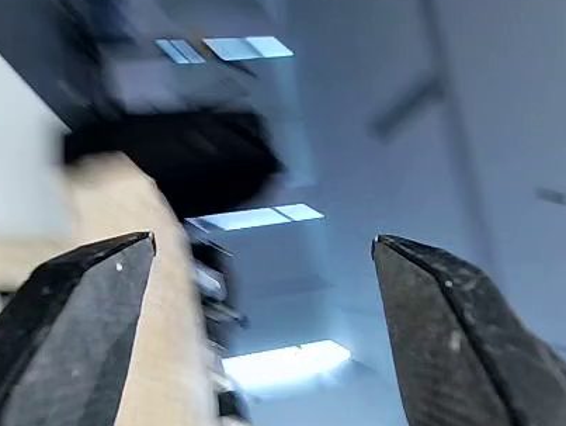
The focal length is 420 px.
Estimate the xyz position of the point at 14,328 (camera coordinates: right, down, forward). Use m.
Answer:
(-0.038, 0.016, 0.059)

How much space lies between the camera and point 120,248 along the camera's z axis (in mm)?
85

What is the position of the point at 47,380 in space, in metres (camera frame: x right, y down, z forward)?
(-0.033, 0.023, 0.058)

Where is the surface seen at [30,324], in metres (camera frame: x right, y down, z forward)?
(-0.036, 0.016, 0.059)

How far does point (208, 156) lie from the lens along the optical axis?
84.2 cm

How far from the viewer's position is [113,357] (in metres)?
0.079

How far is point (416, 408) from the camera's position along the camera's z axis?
0.248ft

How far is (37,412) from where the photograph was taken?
0.183 ft

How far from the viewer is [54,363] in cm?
5.9

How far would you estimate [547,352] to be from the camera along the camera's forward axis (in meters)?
0.062

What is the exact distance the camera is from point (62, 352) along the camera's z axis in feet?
0.202

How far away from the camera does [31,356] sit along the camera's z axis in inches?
2.18
